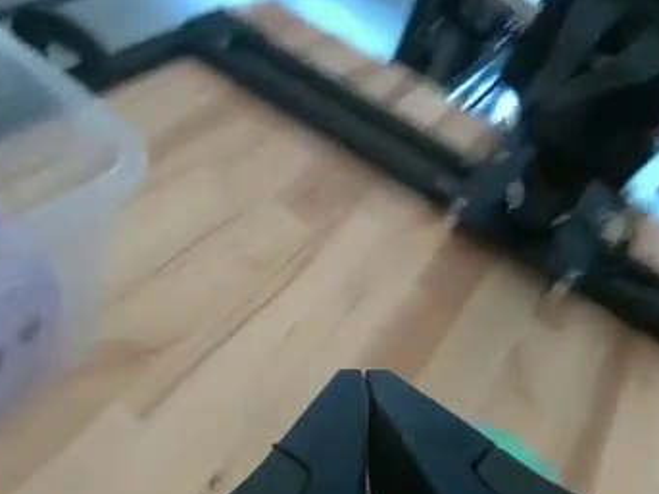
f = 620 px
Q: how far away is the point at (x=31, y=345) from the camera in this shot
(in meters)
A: 0.30 m.
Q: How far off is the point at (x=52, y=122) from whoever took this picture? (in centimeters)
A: 30 cm.
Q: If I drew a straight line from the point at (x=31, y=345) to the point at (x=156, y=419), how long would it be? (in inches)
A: 3 in.
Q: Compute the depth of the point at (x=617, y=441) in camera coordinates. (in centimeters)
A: 43 cm.
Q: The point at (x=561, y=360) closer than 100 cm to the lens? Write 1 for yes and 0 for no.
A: 1
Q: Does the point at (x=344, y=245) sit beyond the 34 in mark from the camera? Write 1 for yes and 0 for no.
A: 0
